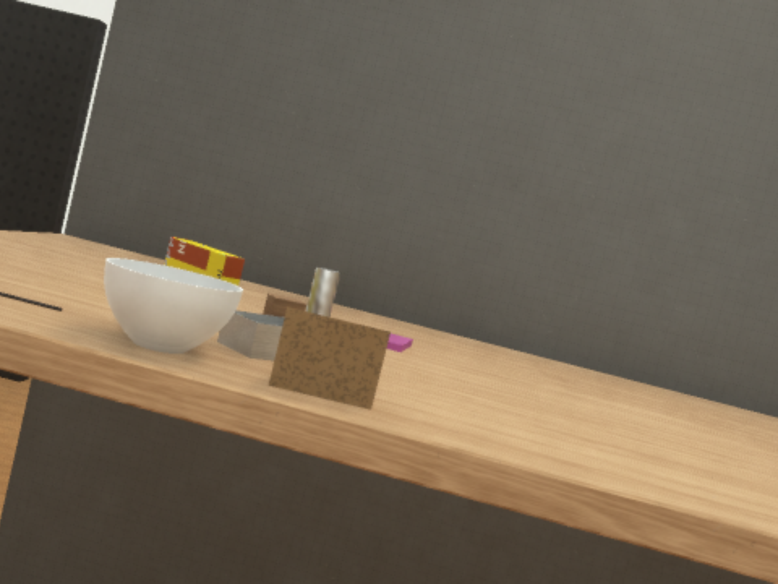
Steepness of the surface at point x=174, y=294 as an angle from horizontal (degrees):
83
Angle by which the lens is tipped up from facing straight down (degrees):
86
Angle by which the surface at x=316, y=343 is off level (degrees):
90
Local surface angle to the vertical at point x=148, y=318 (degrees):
32
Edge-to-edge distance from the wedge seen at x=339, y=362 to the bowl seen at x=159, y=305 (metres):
0.045
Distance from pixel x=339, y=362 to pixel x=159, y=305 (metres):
0.131
